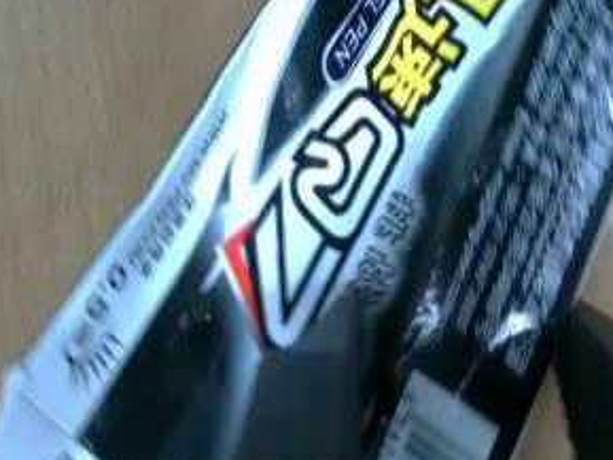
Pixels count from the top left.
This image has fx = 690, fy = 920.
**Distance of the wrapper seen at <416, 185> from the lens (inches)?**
5.2 inches

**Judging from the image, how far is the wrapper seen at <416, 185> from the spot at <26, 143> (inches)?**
3.2 inches

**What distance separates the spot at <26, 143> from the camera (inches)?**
6.0 inches

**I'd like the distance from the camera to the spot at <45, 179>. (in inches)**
5.9 inches

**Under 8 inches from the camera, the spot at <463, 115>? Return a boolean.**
true

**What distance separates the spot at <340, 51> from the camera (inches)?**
5.6 inches

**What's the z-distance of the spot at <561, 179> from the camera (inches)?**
5.0 inches

